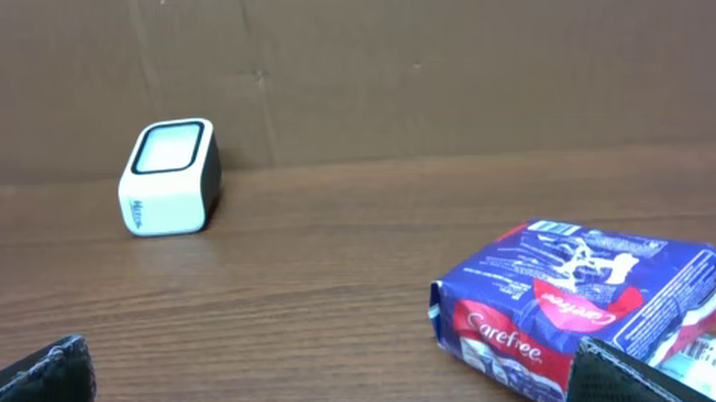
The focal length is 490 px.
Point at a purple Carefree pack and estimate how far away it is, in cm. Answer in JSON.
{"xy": [566, 282], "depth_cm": 27.9}
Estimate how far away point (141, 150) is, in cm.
55.3
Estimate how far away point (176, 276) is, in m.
0.46
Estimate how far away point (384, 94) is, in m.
0.61
